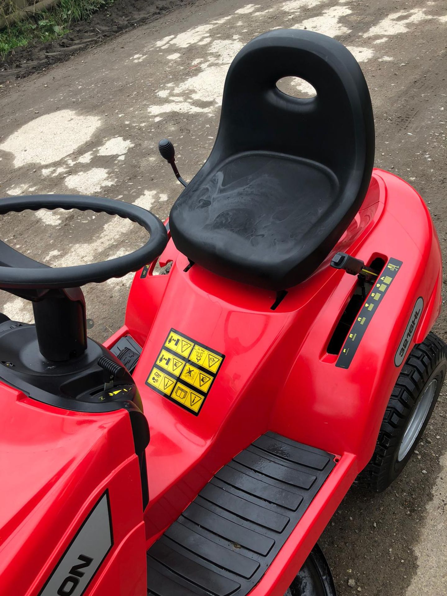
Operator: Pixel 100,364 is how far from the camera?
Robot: Its depth is about 1.59m.
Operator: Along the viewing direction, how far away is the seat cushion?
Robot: It's about 2.02m away.
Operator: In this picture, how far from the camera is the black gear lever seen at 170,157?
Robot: Maybe 2.24m.
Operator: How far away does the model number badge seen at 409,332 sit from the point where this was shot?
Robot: 2.04m, roughly.
